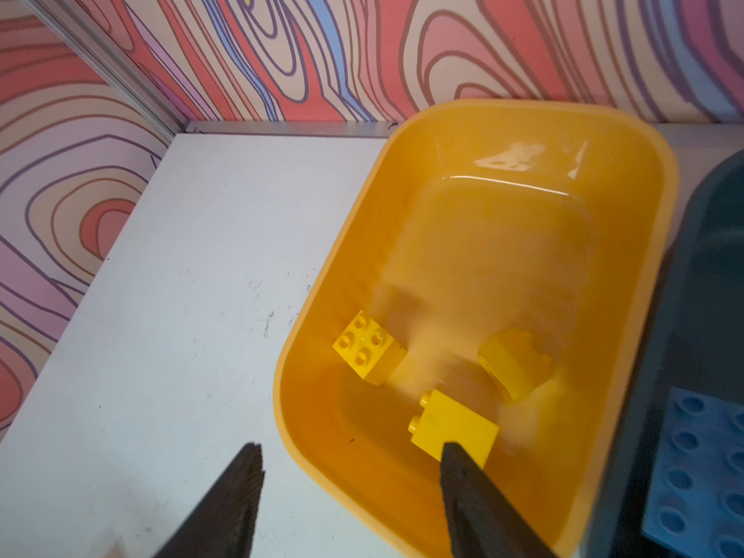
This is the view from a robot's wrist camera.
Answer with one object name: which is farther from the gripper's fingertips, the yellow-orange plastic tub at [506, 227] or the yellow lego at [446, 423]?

the yellow-orange plastic tub

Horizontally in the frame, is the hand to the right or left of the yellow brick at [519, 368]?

left

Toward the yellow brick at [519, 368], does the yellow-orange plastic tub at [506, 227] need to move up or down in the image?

down

